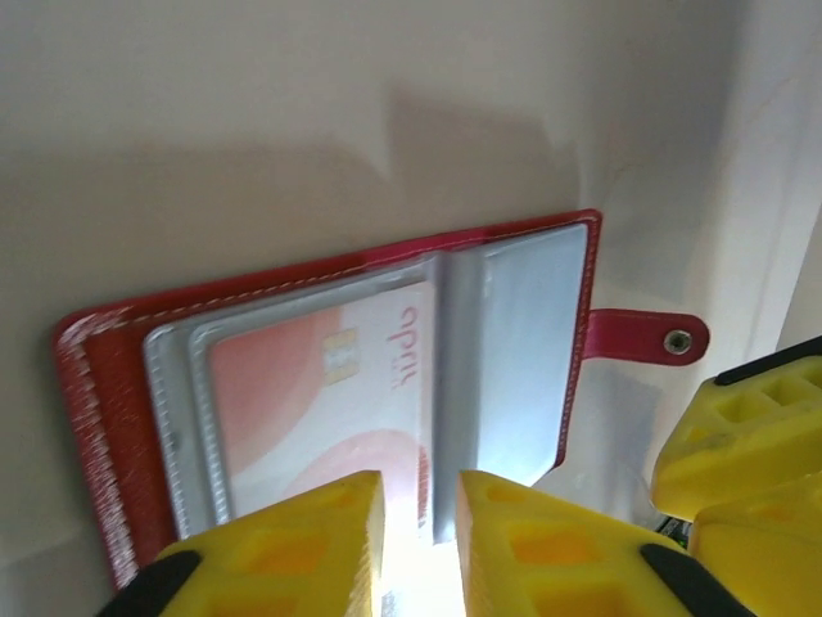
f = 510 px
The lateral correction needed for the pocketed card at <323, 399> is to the left.
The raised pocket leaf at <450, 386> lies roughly 0.04 m from the fingertips.
